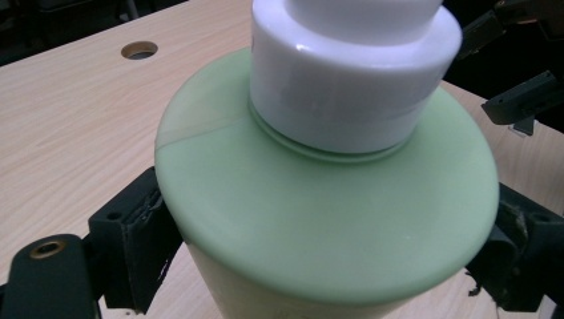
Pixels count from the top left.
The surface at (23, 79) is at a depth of 35.6 centimetres.
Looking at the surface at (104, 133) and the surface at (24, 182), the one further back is the surface at (104, 133).
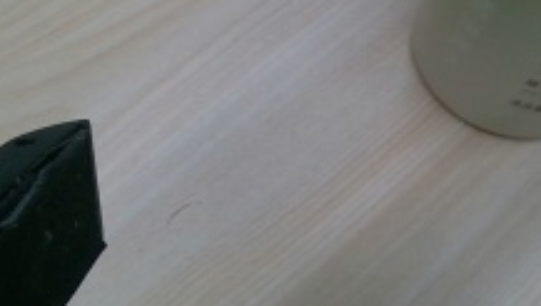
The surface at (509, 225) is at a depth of 18.2 centimetres.
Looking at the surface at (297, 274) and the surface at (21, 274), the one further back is the surface at (297, 274).
